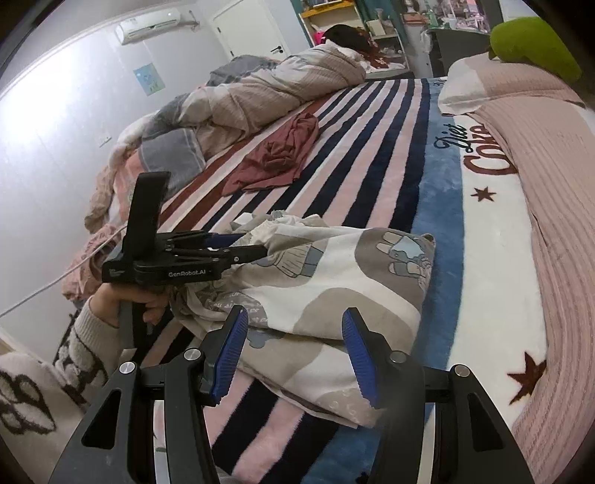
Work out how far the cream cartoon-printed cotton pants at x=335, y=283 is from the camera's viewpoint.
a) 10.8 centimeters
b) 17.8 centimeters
b
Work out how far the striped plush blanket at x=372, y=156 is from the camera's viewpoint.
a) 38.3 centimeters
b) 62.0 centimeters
a
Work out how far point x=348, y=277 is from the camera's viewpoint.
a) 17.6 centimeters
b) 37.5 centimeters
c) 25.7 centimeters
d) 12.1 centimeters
a
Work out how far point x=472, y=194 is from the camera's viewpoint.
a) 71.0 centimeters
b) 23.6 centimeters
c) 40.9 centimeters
b
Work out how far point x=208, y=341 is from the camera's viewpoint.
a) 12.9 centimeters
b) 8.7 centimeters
b
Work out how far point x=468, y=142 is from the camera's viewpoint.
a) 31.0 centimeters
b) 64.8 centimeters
a
